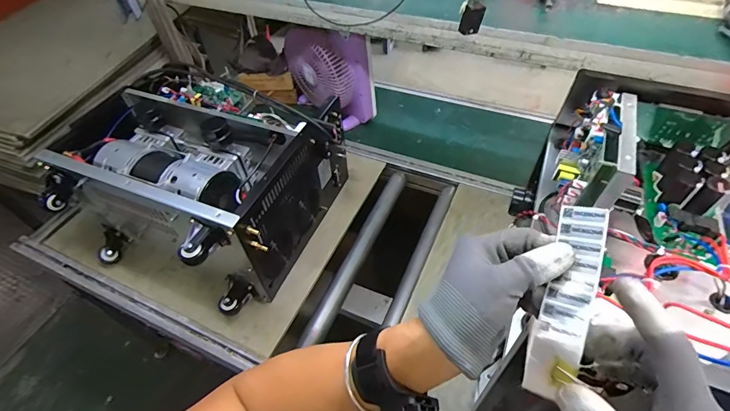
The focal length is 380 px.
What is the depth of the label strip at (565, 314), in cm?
26.9
